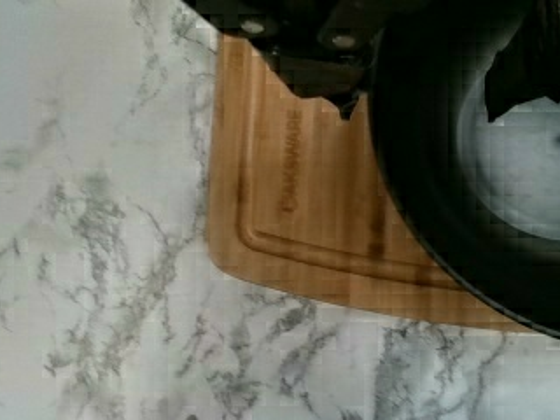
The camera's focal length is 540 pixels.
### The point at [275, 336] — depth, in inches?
10.6 inches.

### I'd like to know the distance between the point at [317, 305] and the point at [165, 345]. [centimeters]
8.0 centimeters.

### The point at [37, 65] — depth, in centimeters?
31.3 centimeters.

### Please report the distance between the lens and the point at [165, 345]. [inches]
11.0 inches.

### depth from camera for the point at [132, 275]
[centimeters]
28.8 centimeters.

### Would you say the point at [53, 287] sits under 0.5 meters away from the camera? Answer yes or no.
Yes.

